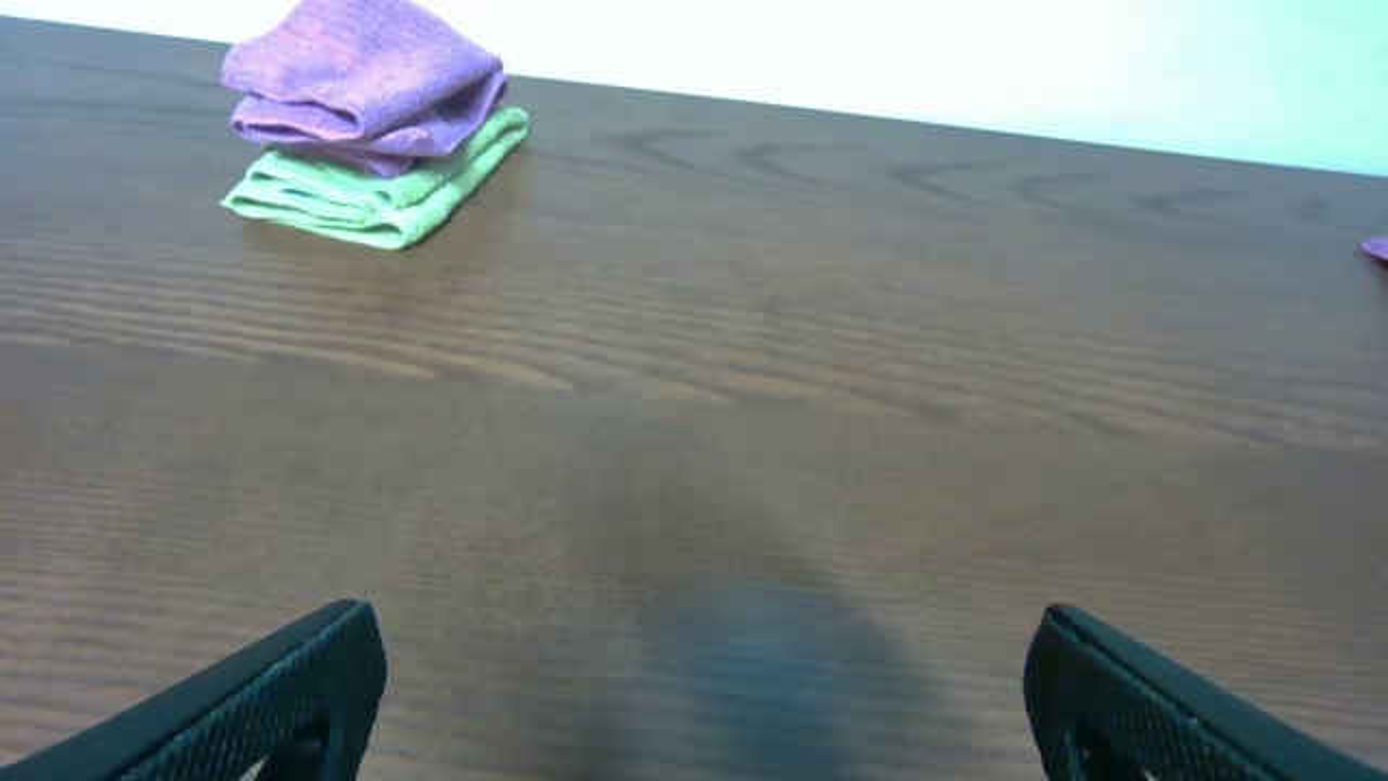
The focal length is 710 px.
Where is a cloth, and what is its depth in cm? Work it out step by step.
Location: (306, 194)
Endpoints: (244, 216), (494, 170)
Apparent size = √((494 - 244)² + (216 - 170)²) = 254 px
Real size ≈ 14.1 cm
Depth = focal length · real size / apparent size = 710 · 14.1 / 254 = 39.4 cm
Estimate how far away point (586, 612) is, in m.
0.24
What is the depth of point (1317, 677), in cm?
25.7
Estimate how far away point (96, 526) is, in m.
0.25
